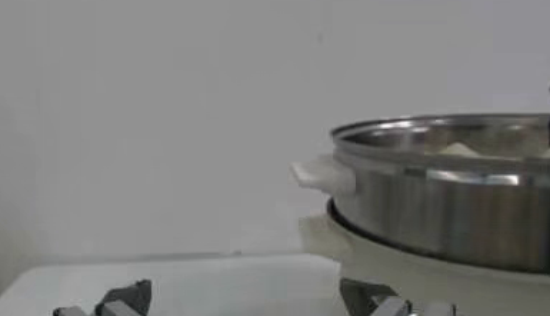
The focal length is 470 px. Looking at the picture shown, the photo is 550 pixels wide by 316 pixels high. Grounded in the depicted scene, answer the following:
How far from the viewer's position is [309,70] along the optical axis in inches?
26.84

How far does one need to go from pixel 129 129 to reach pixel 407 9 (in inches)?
16.82

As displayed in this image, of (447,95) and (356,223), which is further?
(447,95)

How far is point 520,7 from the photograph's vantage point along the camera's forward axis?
70.6 centimetres

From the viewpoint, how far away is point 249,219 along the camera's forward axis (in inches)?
27.88

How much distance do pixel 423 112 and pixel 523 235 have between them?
0.433 metres

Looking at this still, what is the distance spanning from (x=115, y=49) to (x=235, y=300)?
377 millimetres

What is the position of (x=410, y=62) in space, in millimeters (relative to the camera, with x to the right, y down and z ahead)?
(191, -135, 699)

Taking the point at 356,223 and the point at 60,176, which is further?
the point at 60,176

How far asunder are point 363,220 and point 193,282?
33.2cm

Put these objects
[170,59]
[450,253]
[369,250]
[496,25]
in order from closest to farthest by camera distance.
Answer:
[450,253]
[369,250]
[170,59]
[496,25]

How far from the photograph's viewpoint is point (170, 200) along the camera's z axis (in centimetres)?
68.7

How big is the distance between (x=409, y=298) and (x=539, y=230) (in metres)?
0.095

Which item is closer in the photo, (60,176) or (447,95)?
(60,176)

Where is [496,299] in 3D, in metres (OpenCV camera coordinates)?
(0.140, 0.091, 0.312)

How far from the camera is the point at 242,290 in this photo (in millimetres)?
598

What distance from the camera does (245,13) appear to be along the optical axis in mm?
656

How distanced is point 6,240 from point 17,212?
0.164 ft

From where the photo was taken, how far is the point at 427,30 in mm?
694

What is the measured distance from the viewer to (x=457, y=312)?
324 mm

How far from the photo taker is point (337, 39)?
2.229 ft

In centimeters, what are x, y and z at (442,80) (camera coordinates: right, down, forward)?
(23.8, -11.0, 71.0)

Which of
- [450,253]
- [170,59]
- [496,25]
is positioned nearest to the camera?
[450,253]
